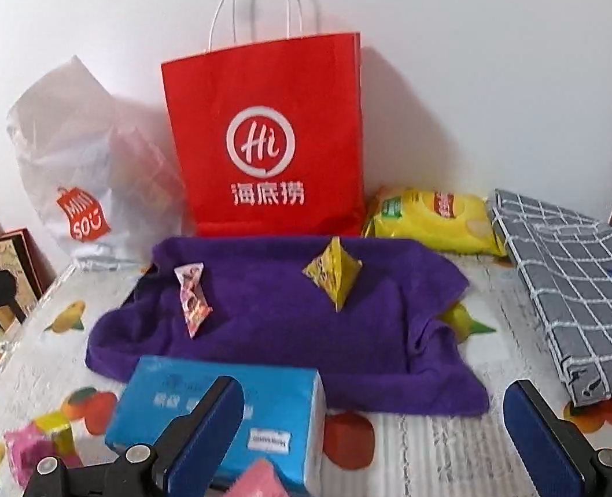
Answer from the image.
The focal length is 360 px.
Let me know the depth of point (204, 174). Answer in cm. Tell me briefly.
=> Looking through the camera, point (204, 174) is about 43.1 cm away.
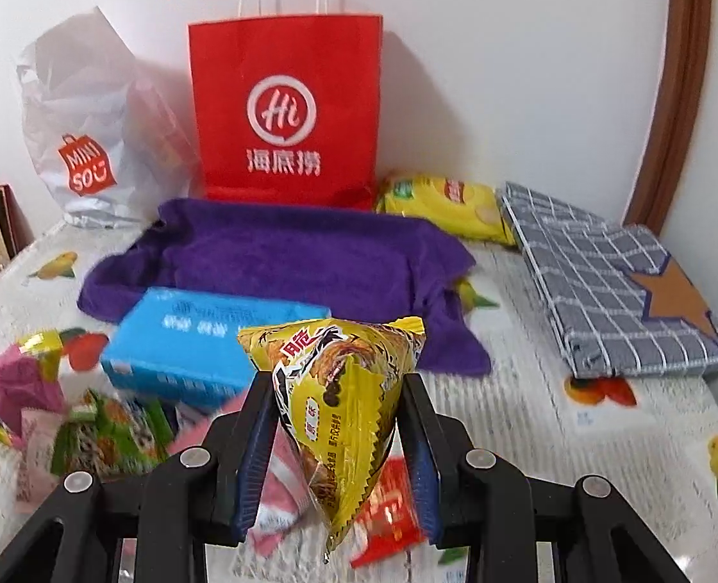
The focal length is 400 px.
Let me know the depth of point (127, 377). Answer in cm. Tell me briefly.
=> Looking through the camera, point (127, 377) is about 23.3 cm away.
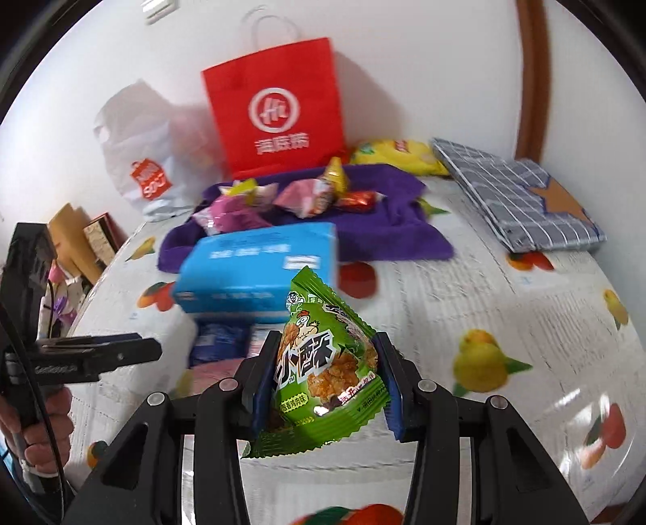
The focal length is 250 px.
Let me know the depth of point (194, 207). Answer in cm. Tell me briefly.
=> Looking through the camera, point (194, 207) is about 45.1 cm away.
